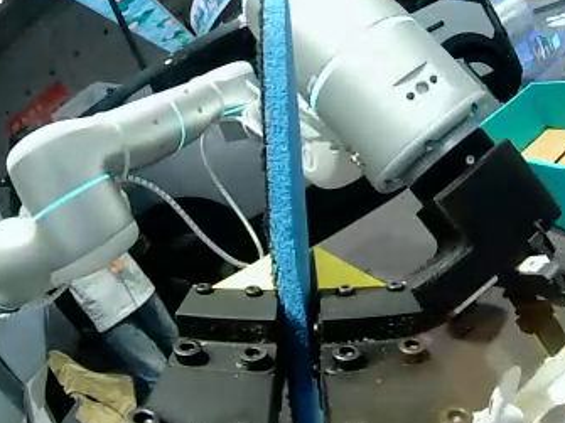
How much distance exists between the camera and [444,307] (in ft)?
0.594

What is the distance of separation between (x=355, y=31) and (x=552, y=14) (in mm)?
6648

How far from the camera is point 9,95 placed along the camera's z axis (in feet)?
17.599

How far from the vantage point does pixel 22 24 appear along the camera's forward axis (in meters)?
4.935

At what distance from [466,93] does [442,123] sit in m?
0.025

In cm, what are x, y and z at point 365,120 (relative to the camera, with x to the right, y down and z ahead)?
(4.7, -5.1, 19.3)

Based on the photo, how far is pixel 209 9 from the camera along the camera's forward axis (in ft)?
19.568

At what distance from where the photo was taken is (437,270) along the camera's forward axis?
0.588 ft

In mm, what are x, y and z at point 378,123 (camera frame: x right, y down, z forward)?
(53, -47, 188)

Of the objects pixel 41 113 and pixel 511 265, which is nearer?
pixel 511 265

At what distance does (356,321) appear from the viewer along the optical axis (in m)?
0.084

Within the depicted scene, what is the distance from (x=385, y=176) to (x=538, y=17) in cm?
675.5

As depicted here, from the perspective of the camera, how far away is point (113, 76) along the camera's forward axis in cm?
606.0

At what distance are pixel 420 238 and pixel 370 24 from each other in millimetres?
676

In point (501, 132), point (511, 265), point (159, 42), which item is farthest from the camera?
point (159, 42)

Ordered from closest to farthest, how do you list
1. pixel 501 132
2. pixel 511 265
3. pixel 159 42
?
pixel 511 265
pixel 501 132
pixel 159 42

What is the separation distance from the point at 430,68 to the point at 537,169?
1.434 feet

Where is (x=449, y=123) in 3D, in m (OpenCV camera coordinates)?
(0.089, -0.043, 0.171)

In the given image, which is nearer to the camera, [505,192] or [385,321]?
[385,321]

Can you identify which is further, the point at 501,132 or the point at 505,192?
the point at 501,132

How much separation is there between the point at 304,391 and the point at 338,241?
3.113 feet

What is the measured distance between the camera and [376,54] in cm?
18.3

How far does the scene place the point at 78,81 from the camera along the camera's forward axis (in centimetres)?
578.7
